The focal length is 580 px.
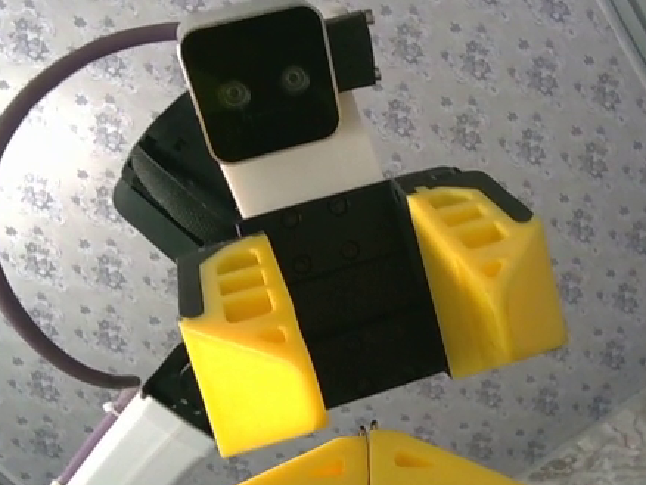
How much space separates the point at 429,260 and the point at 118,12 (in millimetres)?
630

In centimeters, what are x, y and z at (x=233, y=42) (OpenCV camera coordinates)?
(-2.5, -5.7, 16.6)

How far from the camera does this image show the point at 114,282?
2.438 ft

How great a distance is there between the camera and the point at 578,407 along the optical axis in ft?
2.67

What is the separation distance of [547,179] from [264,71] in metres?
0.64

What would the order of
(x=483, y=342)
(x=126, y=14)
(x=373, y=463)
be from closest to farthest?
(x=373, y=463) < (x=483, y=342) < (x=126, y=14)

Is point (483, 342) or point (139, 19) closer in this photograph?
point (483, 342)

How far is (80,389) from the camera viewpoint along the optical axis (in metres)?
0.78

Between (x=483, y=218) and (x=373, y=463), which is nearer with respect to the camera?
(x=373, y=463)

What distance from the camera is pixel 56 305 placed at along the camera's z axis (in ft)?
2.46

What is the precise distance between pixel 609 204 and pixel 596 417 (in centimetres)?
32.1

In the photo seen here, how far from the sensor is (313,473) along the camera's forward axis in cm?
7.8

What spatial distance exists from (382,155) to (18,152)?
43.5 centimetres

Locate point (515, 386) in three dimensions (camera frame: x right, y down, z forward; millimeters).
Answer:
(274, 206, 800)

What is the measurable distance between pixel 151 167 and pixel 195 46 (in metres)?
0.10

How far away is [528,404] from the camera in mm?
808

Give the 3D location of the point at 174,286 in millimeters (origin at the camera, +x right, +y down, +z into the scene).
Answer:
(-188, 57, 747)

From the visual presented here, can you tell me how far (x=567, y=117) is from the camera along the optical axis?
70.8 centimetres

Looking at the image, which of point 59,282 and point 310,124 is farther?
point 59,282

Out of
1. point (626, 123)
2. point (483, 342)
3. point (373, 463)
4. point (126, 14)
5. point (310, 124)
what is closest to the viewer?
point (373, 463)

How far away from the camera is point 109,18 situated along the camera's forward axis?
26.30 inches

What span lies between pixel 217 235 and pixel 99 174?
1.676 ft

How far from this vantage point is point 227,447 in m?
0.13
